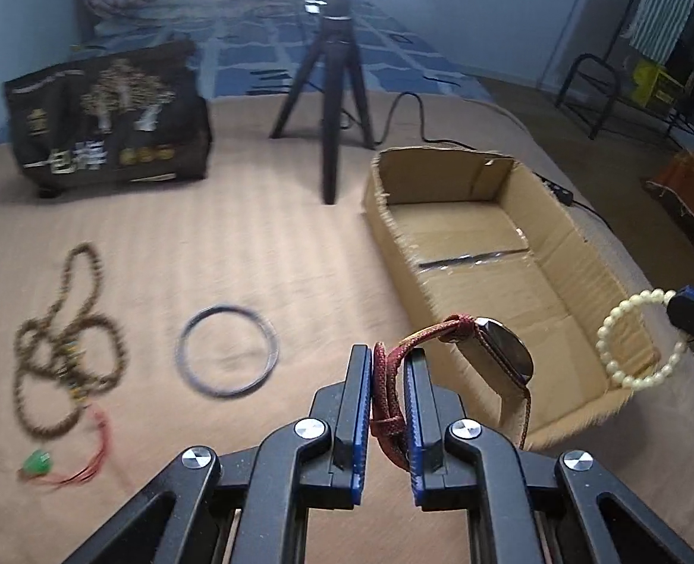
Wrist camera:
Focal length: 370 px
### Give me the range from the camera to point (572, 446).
22.1 centimeters.

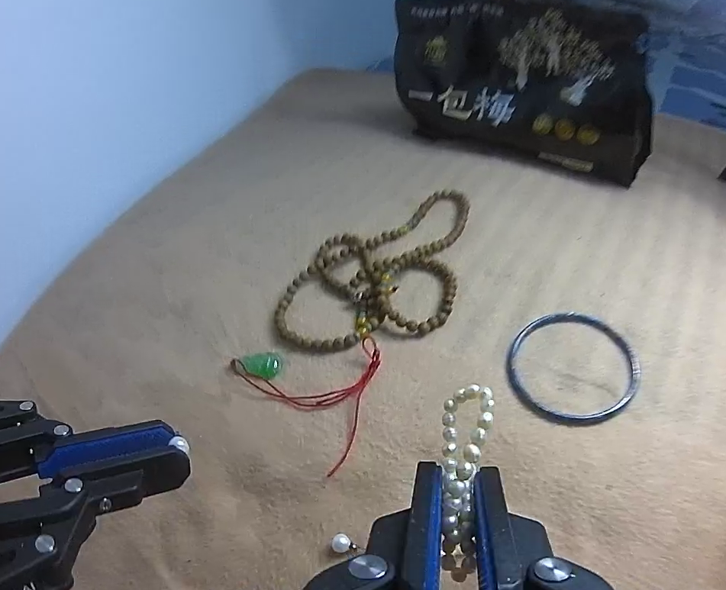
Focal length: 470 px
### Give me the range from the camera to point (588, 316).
24.3 centimeters.

